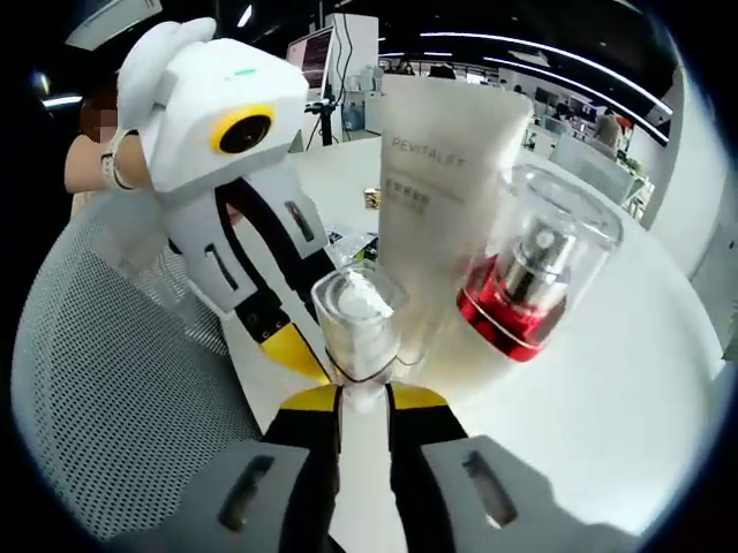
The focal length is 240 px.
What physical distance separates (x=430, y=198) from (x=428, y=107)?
1.29 inches

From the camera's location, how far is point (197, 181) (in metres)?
0.081

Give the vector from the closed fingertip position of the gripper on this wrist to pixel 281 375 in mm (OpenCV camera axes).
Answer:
(-79, 25, 49)

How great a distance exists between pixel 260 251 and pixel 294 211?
18.0 centimetres

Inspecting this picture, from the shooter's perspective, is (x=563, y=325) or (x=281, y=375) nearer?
(x=281, y=375)

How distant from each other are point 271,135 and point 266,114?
1.7 cm

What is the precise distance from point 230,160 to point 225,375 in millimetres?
178

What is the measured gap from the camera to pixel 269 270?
0.261 metres

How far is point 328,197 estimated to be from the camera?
1.243ft

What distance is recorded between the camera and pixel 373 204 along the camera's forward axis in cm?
36.1

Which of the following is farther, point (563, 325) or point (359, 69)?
point (359, 69)

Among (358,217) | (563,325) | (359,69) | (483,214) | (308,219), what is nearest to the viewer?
(483,214)

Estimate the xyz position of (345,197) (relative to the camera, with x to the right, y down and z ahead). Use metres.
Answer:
(-0.034, -0.126, 0.377)

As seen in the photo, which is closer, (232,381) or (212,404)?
(212,404)

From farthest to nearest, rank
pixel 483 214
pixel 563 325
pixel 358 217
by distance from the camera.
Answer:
pixel 358 217 > pixel 563 325 > pixel 483 214

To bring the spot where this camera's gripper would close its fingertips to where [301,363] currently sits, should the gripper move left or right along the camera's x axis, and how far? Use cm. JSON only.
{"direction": "left", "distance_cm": 4.6}

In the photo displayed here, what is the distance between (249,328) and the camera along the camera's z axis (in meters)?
0.108

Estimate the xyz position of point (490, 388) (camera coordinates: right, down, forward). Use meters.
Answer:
(0.102, 0.093, 0.164)

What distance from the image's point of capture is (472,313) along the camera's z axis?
0.241 ft

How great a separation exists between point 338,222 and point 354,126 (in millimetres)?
3848

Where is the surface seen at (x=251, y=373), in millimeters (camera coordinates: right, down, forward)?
(-95, 82, 174)

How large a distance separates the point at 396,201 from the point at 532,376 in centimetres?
19.6

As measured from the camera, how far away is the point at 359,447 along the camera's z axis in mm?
138

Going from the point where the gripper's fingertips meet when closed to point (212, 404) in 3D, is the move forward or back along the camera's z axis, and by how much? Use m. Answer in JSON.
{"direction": "forward", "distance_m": 0.024}

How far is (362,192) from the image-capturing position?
38.8 centimetres

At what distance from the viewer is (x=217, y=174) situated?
8.8 centimetres

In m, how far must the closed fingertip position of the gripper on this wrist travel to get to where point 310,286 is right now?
0.066
